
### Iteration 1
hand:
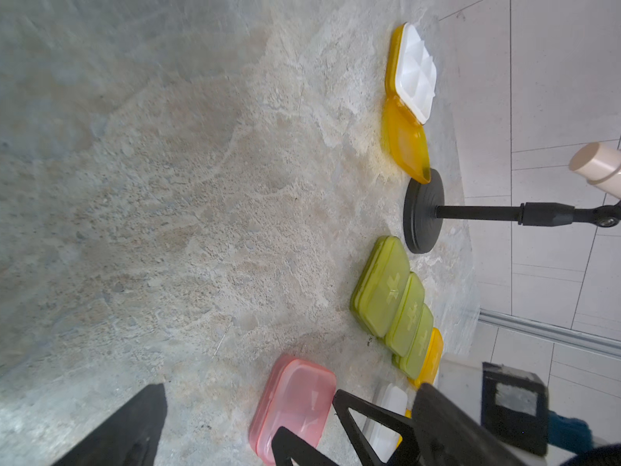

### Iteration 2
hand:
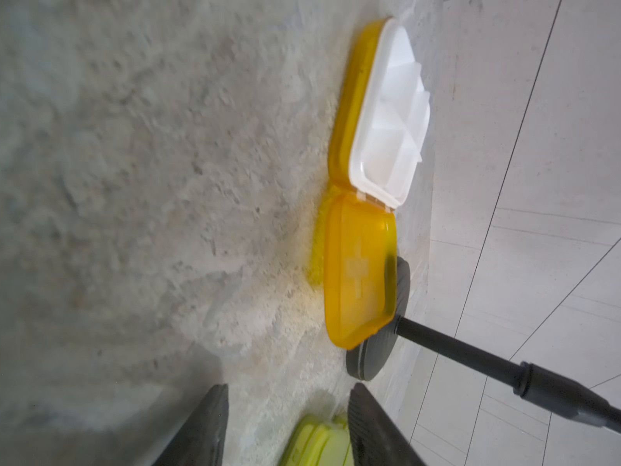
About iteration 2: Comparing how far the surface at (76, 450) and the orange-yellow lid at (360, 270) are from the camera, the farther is the orange-yellow lid at (360, 270).
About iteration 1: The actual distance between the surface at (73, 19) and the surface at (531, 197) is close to 67 cm.
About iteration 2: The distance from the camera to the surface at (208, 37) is 6 cm.
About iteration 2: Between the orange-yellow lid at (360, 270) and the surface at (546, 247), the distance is 37 cm.
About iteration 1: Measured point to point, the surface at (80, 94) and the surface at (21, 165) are 3 cm apart.
